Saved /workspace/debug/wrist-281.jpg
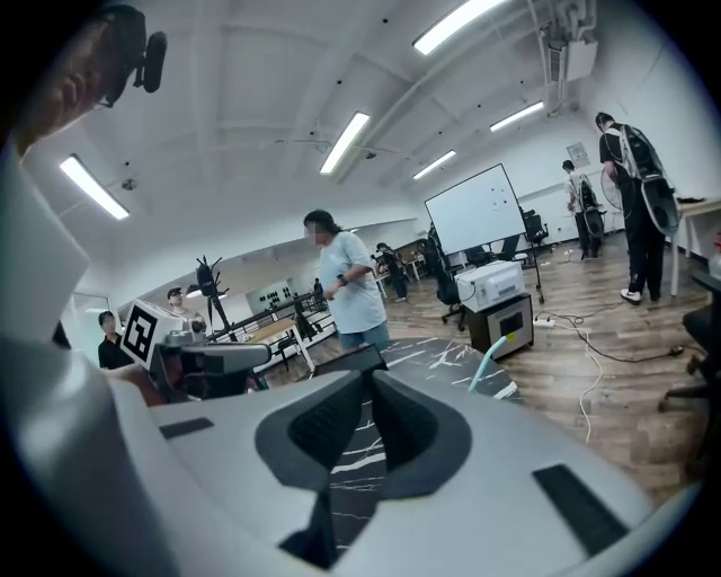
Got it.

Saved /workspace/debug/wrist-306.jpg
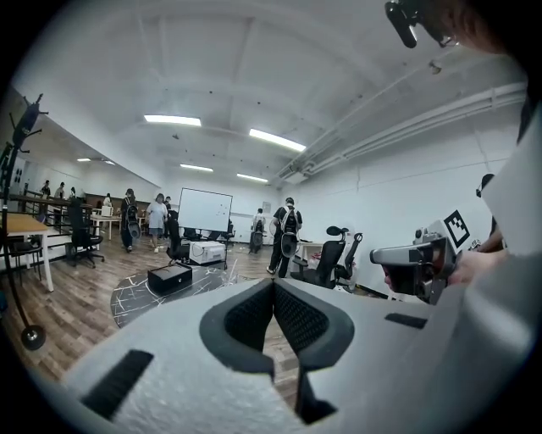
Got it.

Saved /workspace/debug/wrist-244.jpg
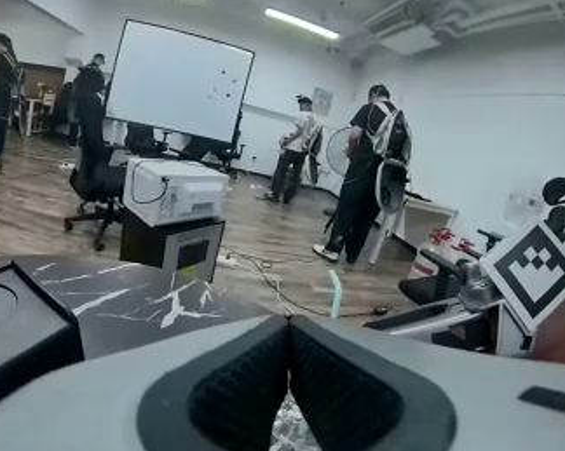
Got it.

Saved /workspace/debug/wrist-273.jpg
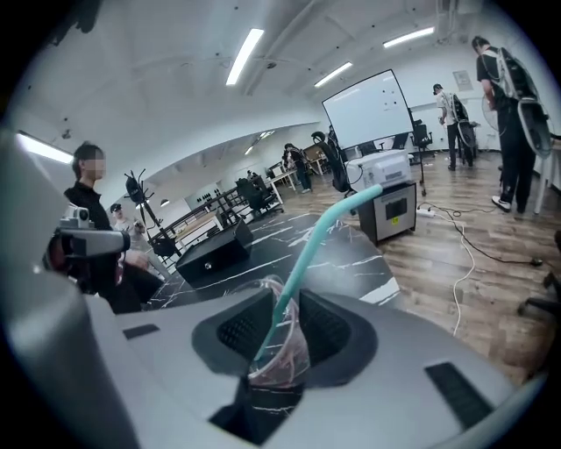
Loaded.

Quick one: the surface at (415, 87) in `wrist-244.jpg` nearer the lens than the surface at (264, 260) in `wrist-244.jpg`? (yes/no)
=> No
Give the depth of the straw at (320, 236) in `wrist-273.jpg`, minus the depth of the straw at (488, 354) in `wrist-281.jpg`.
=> -15 cm
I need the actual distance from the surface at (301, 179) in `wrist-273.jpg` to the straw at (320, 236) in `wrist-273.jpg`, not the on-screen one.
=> 397 cm
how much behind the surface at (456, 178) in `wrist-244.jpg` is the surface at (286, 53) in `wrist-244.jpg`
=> 174 cm
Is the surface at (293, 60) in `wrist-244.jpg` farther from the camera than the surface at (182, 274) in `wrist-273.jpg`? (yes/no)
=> Yes
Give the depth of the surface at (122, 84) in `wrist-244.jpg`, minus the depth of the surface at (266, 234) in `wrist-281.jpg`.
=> -107 cm
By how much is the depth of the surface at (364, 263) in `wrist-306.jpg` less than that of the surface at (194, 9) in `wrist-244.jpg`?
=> 165 cm
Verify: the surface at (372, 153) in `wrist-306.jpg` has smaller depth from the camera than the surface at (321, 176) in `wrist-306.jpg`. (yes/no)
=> Yes
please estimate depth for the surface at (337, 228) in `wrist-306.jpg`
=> 145 cm
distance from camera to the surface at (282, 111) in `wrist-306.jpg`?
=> 243 cm
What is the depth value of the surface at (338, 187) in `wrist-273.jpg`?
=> 170 cm
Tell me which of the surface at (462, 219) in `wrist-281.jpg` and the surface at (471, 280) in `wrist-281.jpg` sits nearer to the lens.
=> The surface at (471, 280) in `wrist-281.jpg`
